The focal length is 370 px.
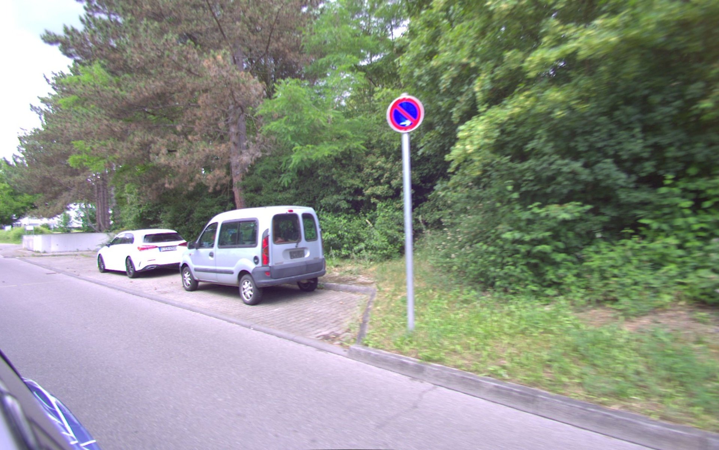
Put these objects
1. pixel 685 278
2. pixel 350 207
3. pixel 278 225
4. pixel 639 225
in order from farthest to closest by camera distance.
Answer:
1. pixel 350 207
2. pixel 278 225
3. pixel 639 225
4. pixel 685 278

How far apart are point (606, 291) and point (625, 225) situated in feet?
3.17

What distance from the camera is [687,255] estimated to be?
3971mm

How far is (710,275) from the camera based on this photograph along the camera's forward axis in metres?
3.72

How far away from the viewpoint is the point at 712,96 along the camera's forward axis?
12.4 feet

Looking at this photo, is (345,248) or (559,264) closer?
(559,264)

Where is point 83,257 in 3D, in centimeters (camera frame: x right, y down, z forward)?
(-1559, 189, 2157)

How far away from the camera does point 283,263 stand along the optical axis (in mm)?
6873

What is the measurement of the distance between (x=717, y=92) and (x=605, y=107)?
0.93 m

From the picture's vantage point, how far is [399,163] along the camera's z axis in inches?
454

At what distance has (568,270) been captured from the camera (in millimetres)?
4778

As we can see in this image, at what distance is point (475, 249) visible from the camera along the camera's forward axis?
687 cm

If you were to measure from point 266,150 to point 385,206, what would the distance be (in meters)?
5.80

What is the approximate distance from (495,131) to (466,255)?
237 cm

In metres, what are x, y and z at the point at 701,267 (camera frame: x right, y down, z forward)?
(3.60, 0.44, 3.87)

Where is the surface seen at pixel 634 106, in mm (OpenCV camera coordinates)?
(3178, -1294, 4238)

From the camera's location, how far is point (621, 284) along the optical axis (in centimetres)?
411

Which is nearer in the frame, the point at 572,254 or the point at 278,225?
the point at 572,254

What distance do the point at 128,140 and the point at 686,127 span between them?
14.7 meters

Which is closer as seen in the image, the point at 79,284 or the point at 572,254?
the point at 572,254

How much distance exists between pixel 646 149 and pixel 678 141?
0.94ft

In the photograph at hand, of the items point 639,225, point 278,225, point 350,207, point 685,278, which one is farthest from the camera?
point 350,207

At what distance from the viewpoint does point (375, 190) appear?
1054 cm
